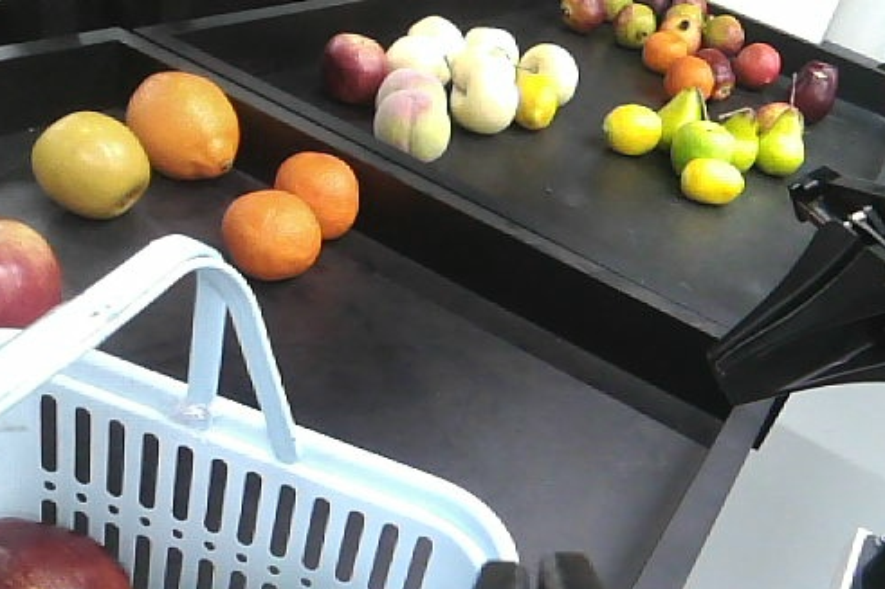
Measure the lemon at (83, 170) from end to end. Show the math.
Physical size ≈ 8.0 cm
Edge pixels: (54, 200), (127, 128)
Apparent size = sqrt((127 - 54)^2 + (200 - 128)^2) = 103 px
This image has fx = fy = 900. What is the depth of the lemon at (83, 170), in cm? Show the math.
Distance = focal length * physical size / apparent size = 900 * 8.0 / 103 = 69.9 cm
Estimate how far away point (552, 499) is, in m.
0.64
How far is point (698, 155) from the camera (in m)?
1.14
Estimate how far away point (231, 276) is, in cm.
33.9
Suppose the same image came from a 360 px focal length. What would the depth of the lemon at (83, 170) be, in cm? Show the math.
Distance = focal length * physical size / apparent size = 360 * 8.0 / 103 = 28.0 cm
